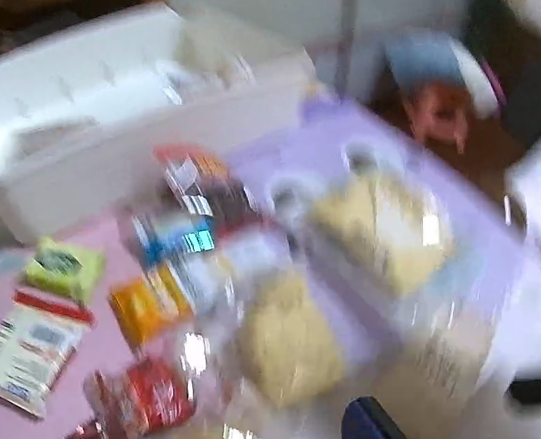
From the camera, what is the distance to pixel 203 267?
11.21 inches

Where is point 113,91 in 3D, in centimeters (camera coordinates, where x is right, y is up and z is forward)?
(-19.1, 16.9, 49.1)

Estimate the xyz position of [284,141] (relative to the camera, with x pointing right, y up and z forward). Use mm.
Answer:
(16, 80, 429)

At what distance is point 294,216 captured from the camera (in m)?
0.354

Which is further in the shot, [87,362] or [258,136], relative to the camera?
[258,136]

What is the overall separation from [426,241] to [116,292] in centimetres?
23.7

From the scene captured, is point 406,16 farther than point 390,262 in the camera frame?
Yes

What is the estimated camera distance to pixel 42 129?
0.352 m

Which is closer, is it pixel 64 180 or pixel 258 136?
pixel 64 180

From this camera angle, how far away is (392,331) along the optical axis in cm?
28.0

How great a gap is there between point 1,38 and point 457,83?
166.8cm

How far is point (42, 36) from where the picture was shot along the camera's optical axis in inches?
42.51

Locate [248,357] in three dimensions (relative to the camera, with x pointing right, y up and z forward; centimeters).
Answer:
(-1.1, -8.1, 23.8)

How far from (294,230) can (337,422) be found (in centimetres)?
15.7

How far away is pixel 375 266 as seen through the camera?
0.293 m

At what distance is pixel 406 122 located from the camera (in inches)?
70.90

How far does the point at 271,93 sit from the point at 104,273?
0.709 ft

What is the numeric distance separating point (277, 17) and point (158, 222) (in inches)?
43.50

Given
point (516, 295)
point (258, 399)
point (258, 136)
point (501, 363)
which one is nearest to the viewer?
point (258, 399)

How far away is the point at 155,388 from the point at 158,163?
19.3cm

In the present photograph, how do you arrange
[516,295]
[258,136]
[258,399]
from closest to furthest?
[258,399] < [516,295] < [258,136]

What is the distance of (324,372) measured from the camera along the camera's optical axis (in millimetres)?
237

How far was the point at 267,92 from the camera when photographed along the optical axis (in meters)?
0.366
